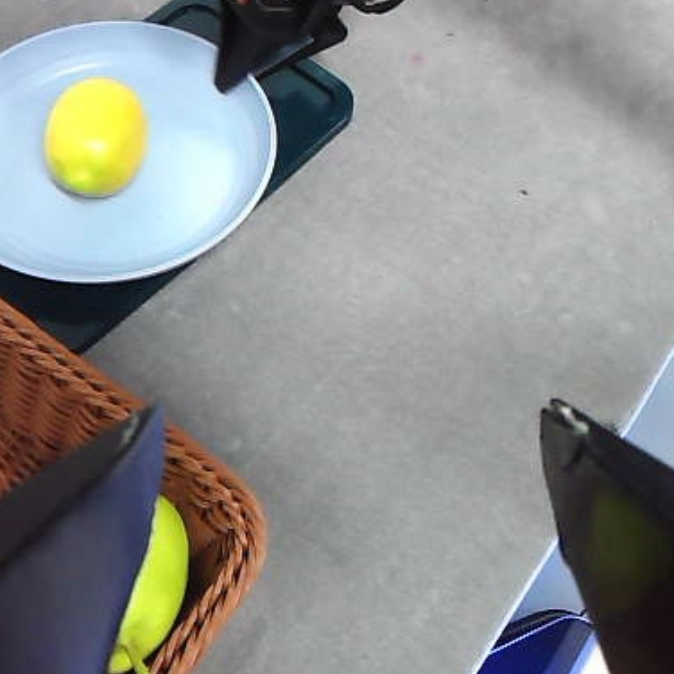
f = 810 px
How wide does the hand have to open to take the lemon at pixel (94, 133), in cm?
5.9
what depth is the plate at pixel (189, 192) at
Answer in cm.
51.0
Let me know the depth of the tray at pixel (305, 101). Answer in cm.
55.9
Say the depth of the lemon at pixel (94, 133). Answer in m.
0.471
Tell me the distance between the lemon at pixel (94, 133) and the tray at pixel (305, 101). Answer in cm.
15.0
